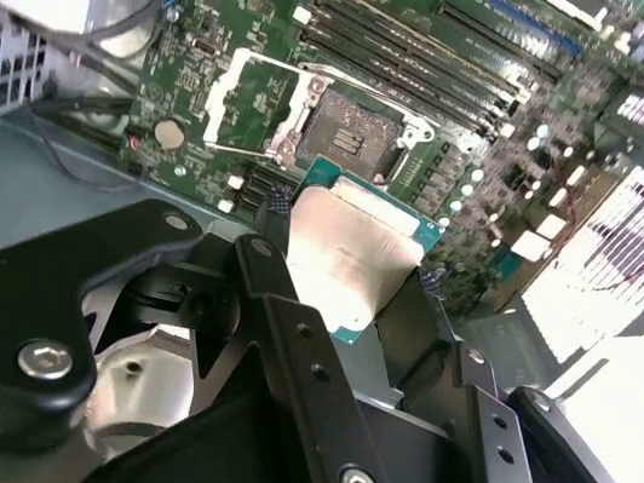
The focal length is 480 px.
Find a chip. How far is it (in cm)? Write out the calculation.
Position in the image: (349, 133)
Edge pixels: (310, 122), (383, 158)
Size in the image = √((383 − 310)² + (158 − 122)²) = 81 px
Physical size ≈ 5.6 cm
Distance = focal length × physical size / size in the image = 480 × 5.6 / 81 = 33.2 cm
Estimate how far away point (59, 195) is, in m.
0.294
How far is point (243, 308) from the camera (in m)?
0.095
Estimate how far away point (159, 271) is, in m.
0.098
